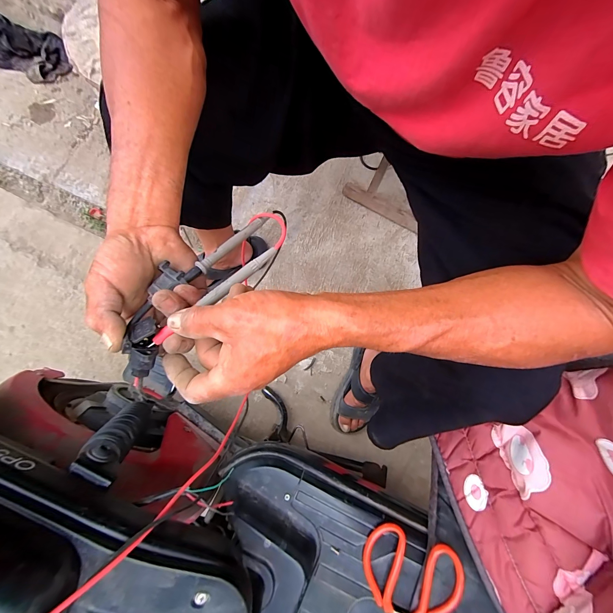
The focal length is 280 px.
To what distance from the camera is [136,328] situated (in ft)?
0.77

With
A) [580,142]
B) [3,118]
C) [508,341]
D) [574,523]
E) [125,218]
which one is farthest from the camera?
[3,118]

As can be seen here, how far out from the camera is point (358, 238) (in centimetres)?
78.6

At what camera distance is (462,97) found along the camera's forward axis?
0.707ft

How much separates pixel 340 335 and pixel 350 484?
1.131 ft

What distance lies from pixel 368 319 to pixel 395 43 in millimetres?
216

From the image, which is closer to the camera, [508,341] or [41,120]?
[508,341]

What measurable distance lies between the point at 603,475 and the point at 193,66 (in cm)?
65.2

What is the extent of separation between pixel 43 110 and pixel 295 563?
1529 millimetres

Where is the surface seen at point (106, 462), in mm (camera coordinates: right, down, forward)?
(-198, 154, 280)

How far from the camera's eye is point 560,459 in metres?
0.36

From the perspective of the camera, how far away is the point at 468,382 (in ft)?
1.00

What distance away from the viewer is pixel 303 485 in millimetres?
409

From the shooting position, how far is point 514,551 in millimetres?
368

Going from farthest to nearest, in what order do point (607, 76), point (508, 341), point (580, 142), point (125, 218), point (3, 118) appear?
point (3, 118) > point (125, 218) > point (508, 341) > point (580, 142) > point (607, 76)

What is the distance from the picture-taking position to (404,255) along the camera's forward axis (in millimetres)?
775

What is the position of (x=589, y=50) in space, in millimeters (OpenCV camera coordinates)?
(141, -128, 141)

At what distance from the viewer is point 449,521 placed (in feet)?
1.37

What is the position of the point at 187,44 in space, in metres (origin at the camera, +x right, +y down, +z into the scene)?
(-0.117, -0.257, 0.278)

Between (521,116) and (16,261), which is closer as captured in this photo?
(521,116)

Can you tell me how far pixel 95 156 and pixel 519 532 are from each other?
1.40m

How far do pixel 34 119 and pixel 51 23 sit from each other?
16.66 inches

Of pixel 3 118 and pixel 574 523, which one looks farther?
pixel 3 118
